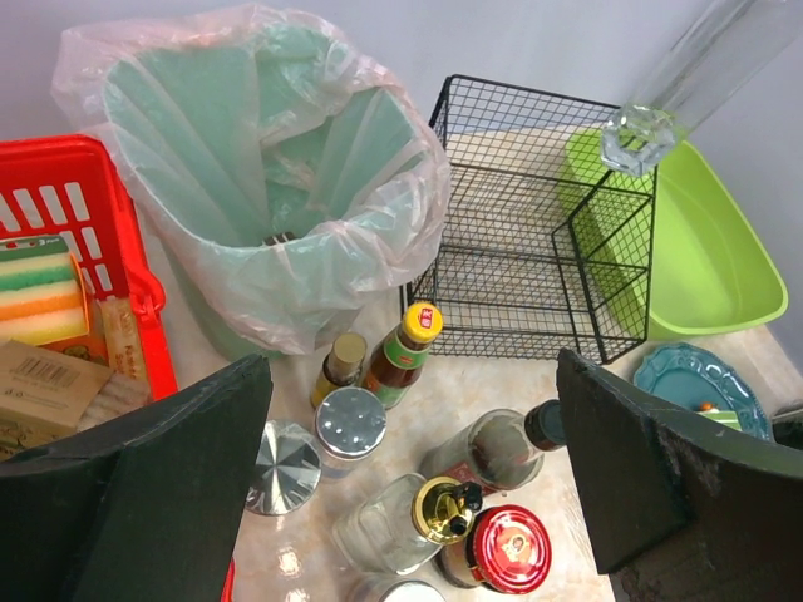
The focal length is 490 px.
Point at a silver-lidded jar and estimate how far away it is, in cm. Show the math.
Pixel: (349, 417)
Edge pixels: (344, 388), (357, 463)
Size in the image = sqrt((357 - 344)**2 + (463 - 388)**2) = 76 px
Real size ~ 6.0 cm
Depth = focal length * real size / size in the image = 490 * 6.0 / 76 = 38.7 cm
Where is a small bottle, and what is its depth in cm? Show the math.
Pixel: (497, 454)
Edge pixels: (485, 414), (500, 489)
Size in the image = sqrt((500 - 485)**2 + (489 - 414)**2) = 76 px
Real size ~ 5.9 cm
Depth = focal length * real size / size in the image = 490 * 5.9 / 76 = 38.0 cm
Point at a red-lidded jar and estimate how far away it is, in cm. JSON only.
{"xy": [503, 557], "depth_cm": 38.5}
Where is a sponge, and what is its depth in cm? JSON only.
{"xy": [43, 312], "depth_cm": 38.6}
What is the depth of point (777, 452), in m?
0.075
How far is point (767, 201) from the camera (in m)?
0.807
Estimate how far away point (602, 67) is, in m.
0.821
